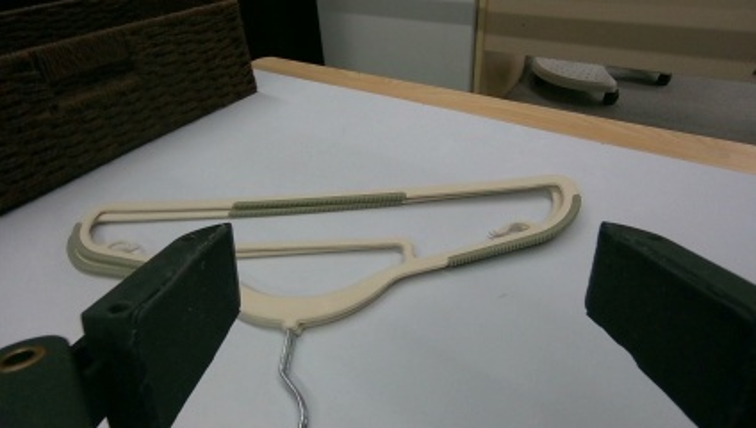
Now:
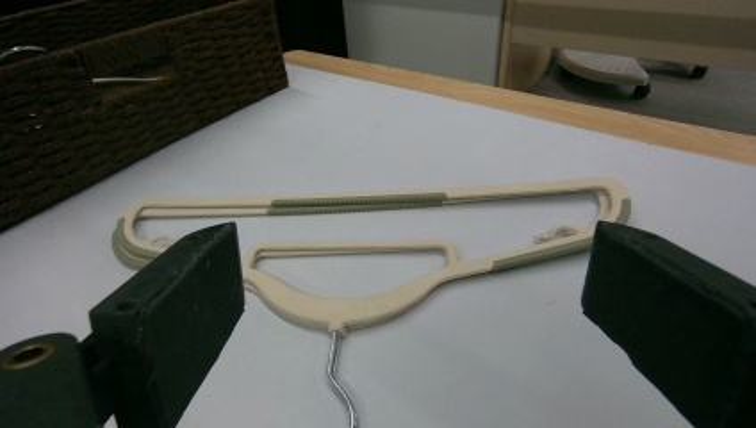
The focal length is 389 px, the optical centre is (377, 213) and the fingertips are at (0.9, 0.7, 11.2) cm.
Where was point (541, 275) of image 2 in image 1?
[494, 269]
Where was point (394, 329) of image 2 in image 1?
[350, 325]
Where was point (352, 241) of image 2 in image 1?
[311, 241]
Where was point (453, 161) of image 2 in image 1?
[416, 162]
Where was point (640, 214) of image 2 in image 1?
[590, 209]
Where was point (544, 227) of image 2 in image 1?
[499, 223]
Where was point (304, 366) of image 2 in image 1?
[256, 365]
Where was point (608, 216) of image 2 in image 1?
[560, 211]
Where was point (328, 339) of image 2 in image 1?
[282, 337]
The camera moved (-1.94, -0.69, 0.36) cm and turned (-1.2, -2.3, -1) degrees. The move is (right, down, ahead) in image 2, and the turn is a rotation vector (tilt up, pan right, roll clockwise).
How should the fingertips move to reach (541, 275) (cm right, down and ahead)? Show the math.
Same point in image 1: (494, 269)
Lens distortion: small
Without the rotation = (494, 269) rotated by (1.2, 2.3, 1) degrees = (510, 264)
Disparity in x = 510 - 541 = -31 px
Pixels from centre = 510 - 377 = 133 px
Depth = (focal length × move right - pixels from centre × move ahead) / disparity = (389 × (-1.94) - 133 × 0.36) / (-31) = (-754.66 - 47.88) / (-31) = -802.54 / (-31) = 25.9 cm
Right of the camera = (x - centre x) × depth / focal length = (541 - 377) × 25.9 / 389 = 10.9 cm
Down from the camera = (y - centre y) × depth / focal length = (275 - 213) × 25.9 / 389 = 4.1 cm
From the fingertips = (right, down, depth) - fingertips = (10.9, 4.1, 25.9) - (0.9, 0.7, 11.2) = (10.0, 3.4, 14.7) cm
Would the fingertips close on that exact spot? no
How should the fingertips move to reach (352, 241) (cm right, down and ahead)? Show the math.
Same point in image 1: (311, 241)
Lens distortion: small
Without the rotation = (311, 241) rotated by (1.2, 2.3, 1) degrees = (327, 232)
Disparity in x = 327 - 352 = -25 px
Pixels from centre = 327 - 377 = -50 px
Depth = (focal length × move right - pixels from centre × move ahead) / disparity = (389 × (-1.94) - (-50) × 0.36) / (-25) = (-754.66 - (-18)) / (-25) = -736.66 / (-25) = 29.5 cm
Right of the camera = (x - centre x) × depth / focal length = (352 - 377) × 29.5 / 389 = -1.9 cm
Down from the camera = (y - centre y) × depth / focal length = (241 - 213) × 29.5 / 389 = 2.1 cm
From the fingertips = (right, down, depth) - fingertips = (-1.9, 2.1, 29.5) - (0.9, 0.7, 11.2) = (-2.8, 1.4, 18.3) cm
Would the fingertips close on that exact spot? no
